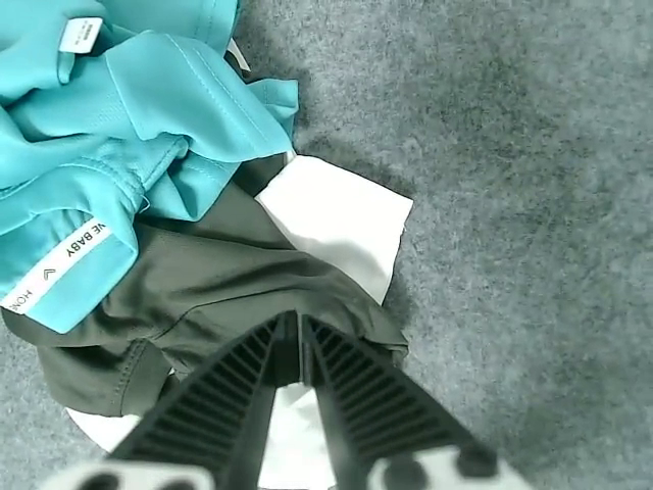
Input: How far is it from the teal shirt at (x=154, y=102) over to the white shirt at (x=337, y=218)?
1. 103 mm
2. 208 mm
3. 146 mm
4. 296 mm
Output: 1. 103 mm
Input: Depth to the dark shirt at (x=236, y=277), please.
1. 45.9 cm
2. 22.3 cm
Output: 2. 22.3 cm
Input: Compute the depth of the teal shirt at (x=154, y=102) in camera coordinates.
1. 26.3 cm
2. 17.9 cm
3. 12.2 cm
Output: 2. 17.9 cm
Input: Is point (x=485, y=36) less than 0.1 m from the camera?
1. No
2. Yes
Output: 1. No
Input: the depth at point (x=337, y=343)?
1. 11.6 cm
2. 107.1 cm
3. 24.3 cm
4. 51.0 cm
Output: 1. 11.6 cm
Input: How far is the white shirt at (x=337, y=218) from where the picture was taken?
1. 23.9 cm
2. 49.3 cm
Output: 1. 23.9 cm
